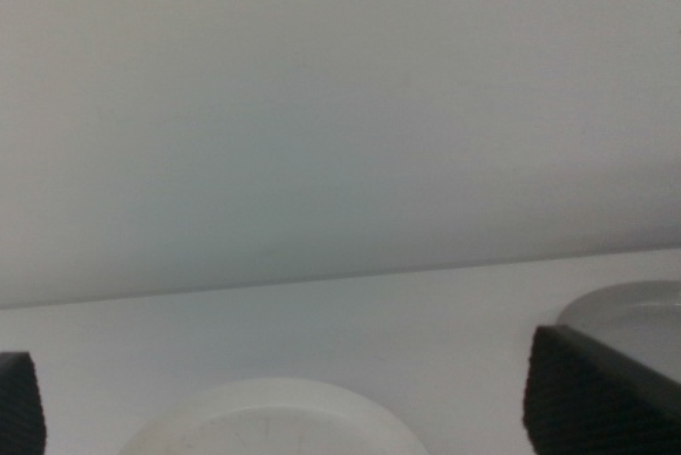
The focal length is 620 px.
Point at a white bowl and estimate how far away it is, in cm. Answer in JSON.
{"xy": [271, 433], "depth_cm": 40.5}
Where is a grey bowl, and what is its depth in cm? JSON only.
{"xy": [635, 305], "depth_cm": 52.7}
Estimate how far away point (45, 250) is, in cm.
63.6
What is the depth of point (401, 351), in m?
0.492
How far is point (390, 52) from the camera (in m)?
0.579
